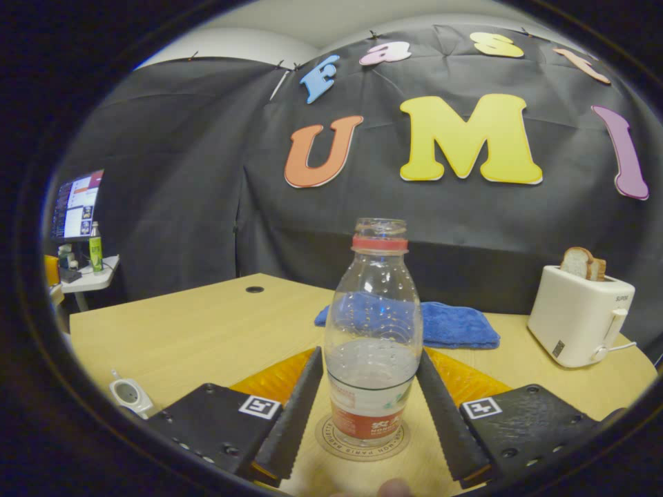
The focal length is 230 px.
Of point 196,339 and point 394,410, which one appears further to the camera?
point 196,339

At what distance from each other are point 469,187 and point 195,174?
101.8 centimetres

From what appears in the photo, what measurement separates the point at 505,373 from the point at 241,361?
1.302 ft

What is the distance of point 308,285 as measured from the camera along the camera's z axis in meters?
0.690

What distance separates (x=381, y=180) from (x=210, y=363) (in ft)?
1.921

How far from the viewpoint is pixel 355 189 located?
1.935 feet

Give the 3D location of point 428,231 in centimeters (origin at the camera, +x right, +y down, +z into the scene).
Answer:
(22.0, -4.5, 46.8)

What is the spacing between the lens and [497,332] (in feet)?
1.056

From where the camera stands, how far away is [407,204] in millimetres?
502

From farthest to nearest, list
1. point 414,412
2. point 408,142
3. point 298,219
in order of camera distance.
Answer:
point 298,219 > point 408,142 > point 414,412

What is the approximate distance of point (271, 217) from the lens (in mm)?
793

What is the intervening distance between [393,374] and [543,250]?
0.458 m

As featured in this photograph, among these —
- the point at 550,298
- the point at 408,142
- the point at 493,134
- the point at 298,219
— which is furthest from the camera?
the point at 298,219

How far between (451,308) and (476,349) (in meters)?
0.144

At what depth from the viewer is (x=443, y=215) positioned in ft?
1.472

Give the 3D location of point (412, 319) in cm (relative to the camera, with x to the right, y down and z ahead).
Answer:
(4.2, 4.3, 10.5)

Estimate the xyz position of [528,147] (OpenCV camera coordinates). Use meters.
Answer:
(0.427, -0.274, 0.296)

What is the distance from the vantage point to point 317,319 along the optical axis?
0.421 m

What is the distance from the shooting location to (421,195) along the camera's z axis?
18.98 inches

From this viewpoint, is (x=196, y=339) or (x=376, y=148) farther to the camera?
(x=376, y=148)

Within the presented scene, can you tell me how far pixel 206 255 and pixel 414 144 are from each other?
91.0cm

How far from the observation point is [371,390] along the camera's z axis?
9.6cm
